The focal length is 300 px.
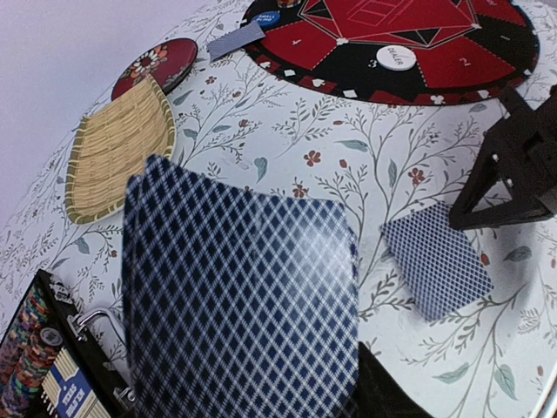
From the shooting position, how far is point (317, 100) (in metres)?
0.301

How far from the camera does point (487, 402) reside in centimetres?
14.1

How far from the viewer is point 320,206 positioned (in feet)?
0.268

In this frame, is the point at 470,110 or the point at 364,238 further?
the point at 470,110

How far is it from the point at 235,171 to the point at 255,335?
0.772ft

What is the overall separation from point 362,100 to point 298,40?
14.9cm

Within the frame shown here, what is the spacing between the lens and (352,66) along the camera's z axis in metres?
0.310

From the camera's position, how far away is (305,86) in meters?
0.312

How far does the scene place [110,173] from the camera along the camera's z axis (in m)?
0.328

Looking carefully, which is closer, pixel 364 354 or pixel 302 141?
pixel 364 354

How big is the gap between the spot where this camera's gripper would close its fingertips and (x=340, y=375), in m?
0.032

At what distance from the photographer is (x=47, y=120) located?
0.391m

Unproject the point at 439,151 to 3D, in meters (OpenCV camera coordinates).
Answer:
(0.148, -0.049, 0.239)

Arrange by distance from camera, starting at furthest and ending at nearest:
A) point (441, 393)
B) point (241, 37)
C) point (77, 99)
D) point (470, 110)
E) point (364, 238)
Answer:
point (77, 99)
point (241, 37)
point (470, 110)
point (364, 238)
point (441, 393)

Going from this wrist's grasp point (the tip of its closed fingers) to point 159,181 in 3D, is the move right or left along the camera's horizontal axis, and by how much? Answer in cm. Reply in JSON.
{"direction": "left", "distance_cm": 2.6}

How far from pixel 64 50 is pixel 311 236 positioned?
0.528m

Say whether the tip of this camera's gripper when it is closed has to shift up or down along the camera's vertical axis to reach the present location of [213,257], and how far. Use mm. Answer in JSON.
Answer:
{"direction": "up", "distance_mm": 40}

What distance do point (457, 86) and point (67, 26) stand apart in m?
0.567

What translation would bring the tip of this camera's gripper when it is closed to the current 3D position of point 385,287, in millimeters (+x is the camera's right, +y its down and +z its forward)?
(80, 9, 109)

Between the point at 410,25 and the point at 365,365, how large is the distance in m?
0.414

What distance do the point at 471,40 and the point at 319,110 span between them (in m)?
0.241

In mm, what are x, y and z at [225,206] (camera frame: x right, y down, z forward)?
(-12, 0, 69)

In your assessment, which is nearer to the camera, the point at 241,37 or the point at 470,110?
the point at 470,110

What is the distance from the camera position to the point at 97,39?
0.396 m

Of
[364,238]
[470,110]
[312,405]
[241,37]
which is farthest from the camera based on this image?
[241,37]

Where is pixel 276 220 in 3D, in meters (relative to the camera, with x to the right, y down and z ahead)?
(0.000, 0.004, 0.075)

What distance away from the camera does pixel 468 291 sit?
0.580ft
